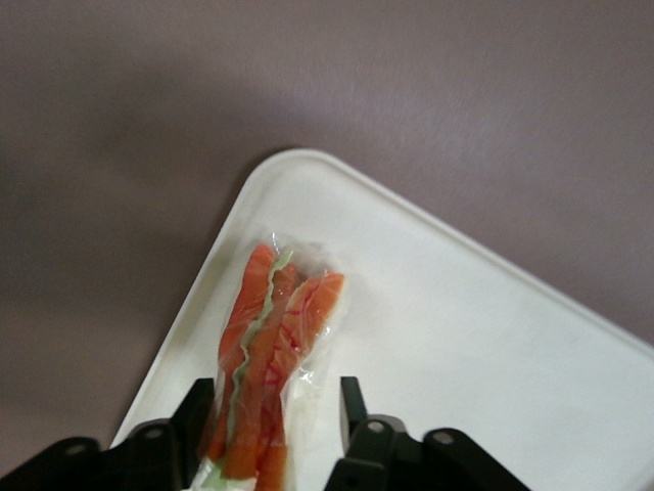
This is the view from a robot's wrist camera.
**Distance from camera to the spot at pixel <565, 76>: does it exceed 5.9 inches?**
Yes.

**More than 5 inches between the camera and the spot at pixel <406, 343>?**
Yes.

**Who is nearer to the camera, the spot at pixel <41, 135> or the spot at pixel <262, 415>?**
spot at pixel <262, 415>

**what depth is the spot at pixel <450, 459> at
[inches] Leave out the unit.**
4.0

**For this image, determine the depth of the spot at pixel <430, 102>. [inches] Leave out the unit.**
8.0

